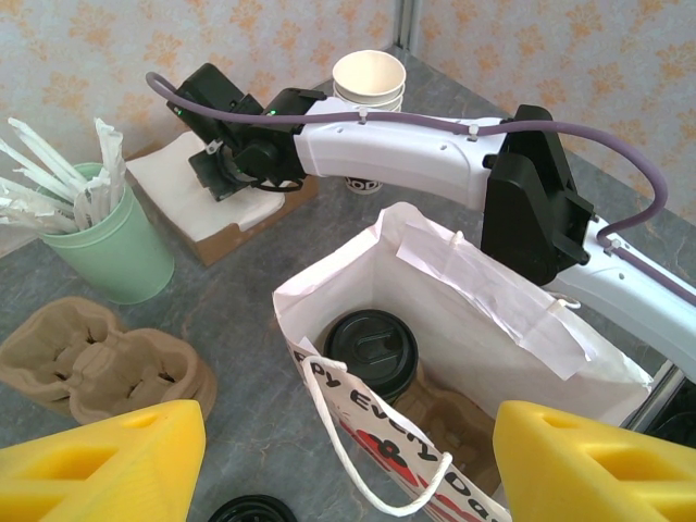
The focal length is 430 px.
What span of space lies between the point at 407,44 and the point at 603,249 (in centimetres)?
71.4

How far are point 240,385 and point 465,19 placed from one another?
746 mm

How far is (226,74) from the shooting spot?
0.70m

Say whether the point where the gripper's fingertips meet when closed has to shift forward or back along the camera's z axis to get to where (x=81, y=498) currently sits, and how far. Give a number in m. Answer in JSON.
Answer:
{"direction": "back", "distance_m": 0.037}

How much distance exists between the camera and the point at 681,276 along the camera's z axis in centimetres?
57.9

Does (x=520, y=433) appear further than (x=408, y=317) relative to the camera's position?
No

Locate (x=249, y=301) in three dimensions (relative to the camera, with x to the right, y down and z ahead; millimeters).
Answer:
(-124, 53, 568)

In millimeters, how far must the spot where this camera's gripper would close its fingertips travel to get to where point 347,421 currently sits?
232

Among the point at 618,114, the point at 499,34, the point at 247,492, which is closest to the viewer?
the point at 247,492

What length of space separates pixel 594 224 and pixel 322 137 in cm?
24.6

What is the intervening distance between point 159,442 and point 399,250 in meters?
0.28

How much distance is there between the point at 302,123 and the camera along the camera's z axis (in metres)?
0.39

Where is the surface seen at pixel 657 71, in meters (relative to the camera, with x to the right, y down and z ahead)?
(0.446, -0.271, 0.601)

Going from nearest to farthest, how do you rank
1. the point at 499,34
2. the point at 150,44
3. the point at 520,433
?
the point at 520,433, the point at 150,44, the point at 499,34

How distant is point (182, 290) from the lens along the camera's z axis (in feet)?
1.90

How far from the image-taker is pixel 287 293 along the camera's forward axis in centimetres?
28.6

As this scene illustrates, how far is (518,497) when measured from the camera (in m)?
0.08

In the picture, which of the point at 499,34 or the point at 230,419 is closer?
the point at 230,419

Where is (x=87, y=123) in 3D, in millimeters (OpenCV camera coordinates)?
(-362, -197, 602)

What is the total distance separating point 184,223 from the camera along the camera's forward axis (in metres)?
0.57

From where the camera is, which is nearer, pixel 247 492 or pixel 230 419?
pixel 247 492

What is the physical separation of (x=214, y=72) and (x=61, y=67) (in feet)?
0.84

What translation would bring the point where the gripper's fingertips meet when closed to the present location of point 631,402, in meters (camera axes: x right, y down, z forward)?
(0.169, 0.049, 0.157)

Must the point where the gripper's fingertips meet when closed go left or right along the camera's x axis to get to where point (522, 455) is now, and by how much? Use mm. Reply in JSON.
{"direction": "right", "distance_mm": 33}

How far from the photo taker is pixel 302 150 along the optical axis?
0.39 metres

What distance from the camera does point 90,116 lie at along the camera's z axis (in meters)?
0.60

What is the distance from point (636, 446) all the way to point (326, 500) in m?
0.44
